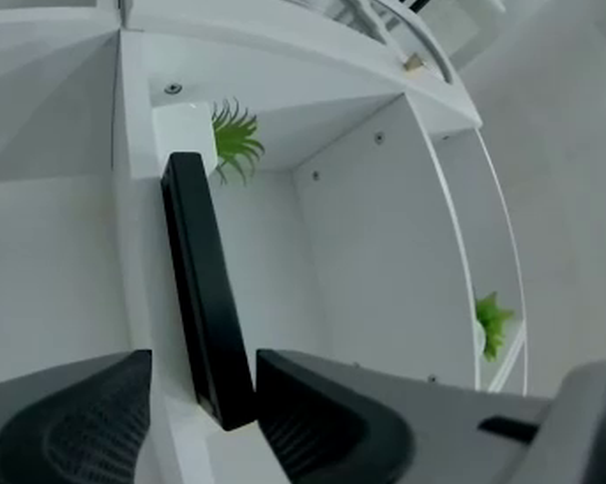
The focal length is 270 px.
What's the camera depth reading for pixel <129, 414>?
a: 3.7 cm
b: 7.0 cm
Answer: b
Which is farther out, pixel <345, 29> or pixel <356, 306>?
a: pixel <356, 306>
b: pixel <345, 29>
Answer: a
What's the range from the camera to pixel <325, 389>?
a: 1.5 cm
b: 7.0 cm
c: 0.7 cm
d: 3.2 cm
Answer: b
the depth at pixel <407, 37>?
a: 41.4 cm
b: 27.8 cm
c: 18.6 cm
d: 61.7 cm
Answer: a
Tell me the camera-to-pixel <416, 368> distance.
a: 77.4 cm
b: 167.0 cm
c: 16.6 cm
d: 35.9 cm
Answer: d
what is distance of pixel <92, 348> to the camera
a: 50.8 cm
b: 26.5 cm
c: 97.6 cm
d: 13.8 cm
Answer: b
